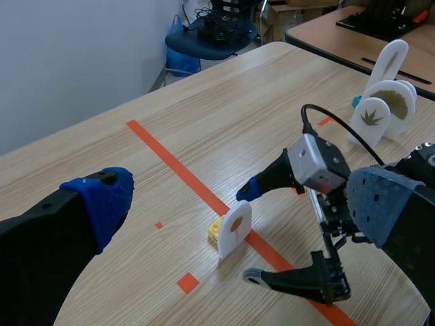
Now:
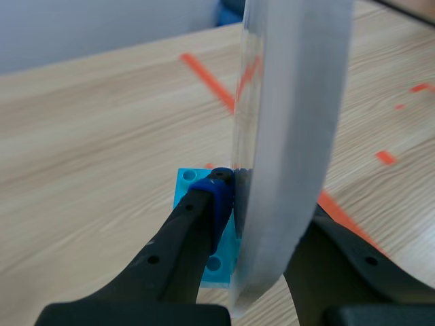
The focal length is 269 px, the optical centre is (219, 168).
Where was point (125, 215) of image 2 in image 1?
[95, 279]
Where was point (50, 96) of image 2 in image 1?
[17, 182]
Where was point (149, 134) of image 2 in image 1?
hidden
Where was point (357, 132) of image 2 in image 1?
hidden
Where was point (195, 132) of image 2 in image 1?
[145, 195]
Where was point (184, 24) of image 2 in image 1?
[136, 65]
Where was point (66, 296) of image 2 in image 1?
out of view
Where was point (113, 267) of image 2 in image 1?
out of view
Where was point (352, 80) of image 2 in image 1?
[273, 122]
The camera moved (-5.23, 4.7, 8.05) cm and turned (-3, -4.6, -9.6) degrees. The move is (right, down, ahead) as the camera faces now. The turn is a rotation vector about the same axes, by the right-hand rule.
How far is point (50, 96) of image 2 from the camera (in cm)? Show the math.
In image 1: (17, 182)
Lens distortion: small
With the camera's turn undone = (17, 182) rotated by (3, 4.6, 9.6) degrees = (50, 137)
Parallax in y = 137 − 96 = 41 px
Pixels from centre = 137 − 168 = -31 px
Depth = (focal length × move down − pixels from centre × move ahead) / parallax = (269 × 4.7 − (-31) × 8.05) / 41 = (1264.3 − (-249.55)) / 41 = 1513.85 / 41 = 36.9 cm
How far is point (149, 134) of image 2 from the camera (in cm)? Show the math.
In image 1: hidden, so can't triangulate
Estimated depth ≈ 32.7 cm
